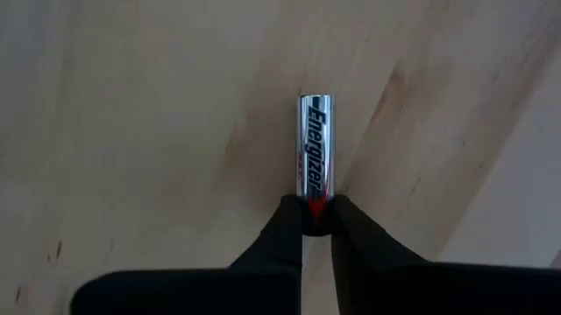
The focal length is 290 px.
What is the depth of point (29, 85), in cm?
9.6
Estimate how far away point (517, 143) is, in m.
0.10
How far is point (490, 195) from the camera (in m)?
0.10
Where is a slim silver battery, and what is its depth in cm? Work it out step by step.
Position in the image: (316, 136)
Endpoints: (315, 94), (315, 216)
Size in the image = 216 - 94 = 122 px
Actual size ≈ 3.8 cm
Distance = focal length * actual size / size in the image = 290 * 3.8 / 122 = 9.0 cm
